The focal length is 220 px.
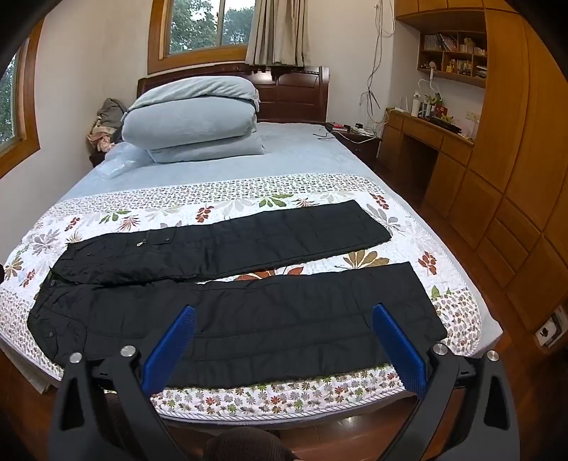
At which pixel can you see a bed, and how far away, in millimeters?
(302, 153), 1047 millimeters

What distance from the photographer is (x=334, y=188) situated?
2.386 ft

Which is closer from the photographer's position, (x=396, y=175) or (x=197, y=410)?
(x=197, y=410)

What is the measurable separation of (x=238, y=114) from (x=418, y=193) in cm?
173.0

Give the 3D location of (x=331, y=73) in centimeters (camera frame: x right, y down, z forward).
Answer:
(45.2, -157.8, 156.4)

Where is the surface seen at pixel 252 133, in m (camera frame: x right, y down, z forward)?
(-0.158, -0.544, 0.997)

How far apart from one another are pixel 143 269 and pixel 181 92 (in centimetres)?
90.0

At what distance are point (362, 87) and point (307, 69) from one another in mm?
601

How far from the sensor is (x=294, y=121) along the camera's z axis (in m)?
1.712

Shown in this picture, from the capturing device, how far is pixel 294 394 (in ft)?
0.813

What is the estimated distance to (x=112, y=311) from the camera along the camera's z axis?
0.302m

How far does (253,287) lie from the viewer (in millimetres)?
382

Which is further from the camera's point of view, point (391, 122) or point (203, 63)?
point (391, 122)

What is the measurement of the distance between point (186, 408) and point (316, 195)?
63.9 cm

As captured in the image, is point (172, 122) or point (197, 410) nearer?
point (197, 410)

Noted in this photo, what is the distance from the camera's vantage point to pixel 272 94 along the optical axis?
1.578 m

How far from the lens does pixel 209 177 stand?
2.615 ft

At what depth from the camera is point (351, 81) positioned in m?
1.624
